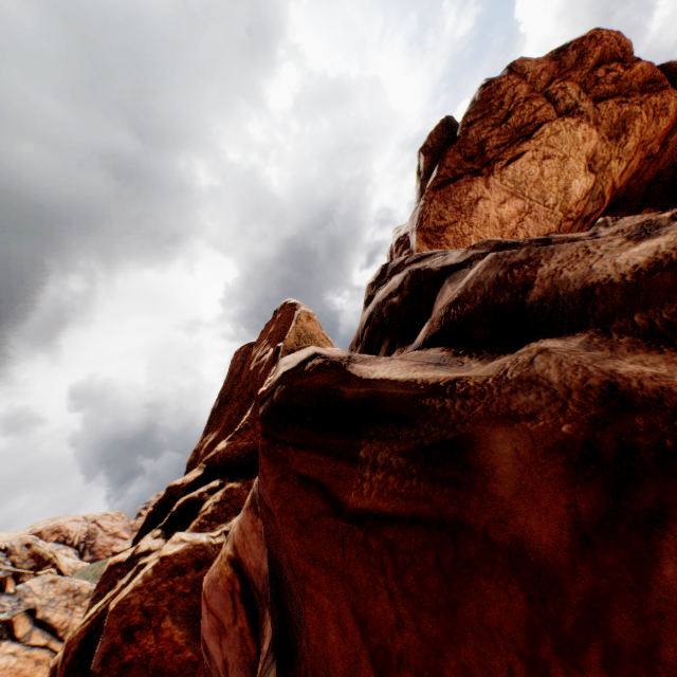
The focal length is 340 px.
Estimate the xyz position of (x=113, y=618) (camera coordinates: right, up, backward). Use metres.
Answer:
(-6.63, -8.25, -9.98)

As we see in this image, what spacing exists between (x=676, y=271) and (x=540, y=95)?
2856cm

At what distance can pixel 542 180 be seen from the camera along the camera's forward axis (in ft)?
77.8

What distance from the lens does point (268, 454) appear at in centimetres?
489

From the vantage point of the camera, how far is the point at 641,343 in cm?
325

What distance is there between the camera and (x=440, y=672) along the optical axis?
2.59m

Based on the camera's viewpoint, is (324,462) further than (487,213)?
No

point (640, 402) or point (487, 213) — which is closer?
point (640, 402)

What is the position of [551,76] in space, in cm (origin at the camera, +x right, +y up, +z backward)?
(1525, 1873, -2422)

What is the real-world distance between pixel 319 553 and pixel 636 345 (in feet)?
12.2

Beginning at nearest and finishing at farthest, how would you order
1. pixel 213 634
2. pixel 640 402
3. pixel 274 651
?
pixel 640 402 < pixel 274 651 < pixel 213 634

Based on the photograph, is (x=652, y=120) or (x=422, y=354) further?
(x=652, y=120)

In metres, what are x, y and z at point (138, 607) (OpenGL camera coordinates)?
(-6.01, -8.08, -10.16)

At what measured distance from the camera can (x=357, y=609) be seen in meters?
3.04

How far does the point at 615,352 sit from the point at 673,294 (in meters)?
0.72

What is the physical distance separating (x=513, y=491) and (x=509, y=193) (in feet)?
89.6

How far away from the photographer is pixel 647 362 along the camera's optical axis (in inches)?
120

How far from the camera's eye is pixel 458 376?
3.89 m

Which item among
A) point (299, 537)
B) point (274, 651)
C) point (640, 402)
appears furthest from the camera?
point (274, 651)

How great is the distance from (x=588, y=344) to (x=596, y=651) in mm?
2561

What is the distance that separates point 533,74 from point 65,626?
53127 millimetres

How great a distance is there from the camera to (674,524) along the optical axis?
2154 mm

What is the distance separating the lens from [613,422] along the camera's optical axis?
103 inches
